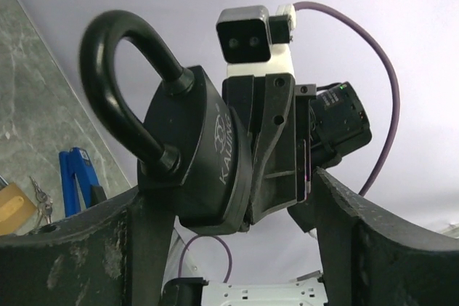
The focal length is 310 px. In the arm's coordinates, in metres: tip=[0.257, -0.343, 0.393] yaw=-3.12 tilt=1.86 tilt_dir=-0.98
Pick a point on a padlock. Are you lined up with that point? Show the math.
Padlock: pixel (6, 210)
Going straight down, the gripper lands at: (246, 172)
Error right in the image ≈ -0.026 m
Error up in the image ≈ 0.221 m (measured in the arm's xy plane; from this camera angle, the point appears below the landing spot)
Image right, in the arm's axes = (cos(yaw), sin(yaw)) = (cos(-3.12), sin(-3.12)) = (-1.000, -0.022)
Image up, in the arm's axes = (-sin(yaw), cos(yaw)) = (0.022, -1.000)
Move = error right · image right + error up · image up = -0.026 · (-1.000, -0.022) + 0.221 · (0.022, -1.000) = (0.031, -0.220) m
Goal = tip + move = (0.257, -0.343) + (0.031, -0.220) = (0.288, -0.563) m
Length of the move = √(0.031² + (-0.220)²) = 0.222 m
Lined up (within 0.02 m)? 0.222 ≥ 0.02, so no
